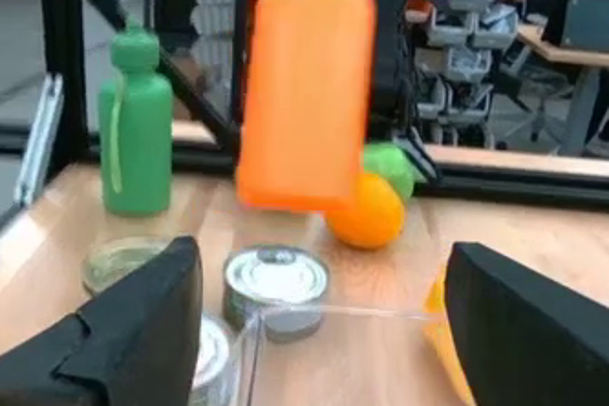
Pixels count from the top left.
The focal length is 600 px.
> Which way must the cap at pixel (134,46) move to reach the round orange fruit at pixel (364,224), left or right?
Right
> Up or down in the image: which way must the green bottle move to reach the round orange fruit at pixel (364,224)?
Down
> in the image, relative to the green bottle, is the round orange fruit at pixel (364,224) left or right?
Right
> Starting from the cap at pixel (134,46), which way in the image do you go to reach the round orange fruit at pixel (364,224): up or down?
Down
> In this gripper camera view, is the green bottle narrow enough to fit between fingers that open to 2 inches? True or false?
False
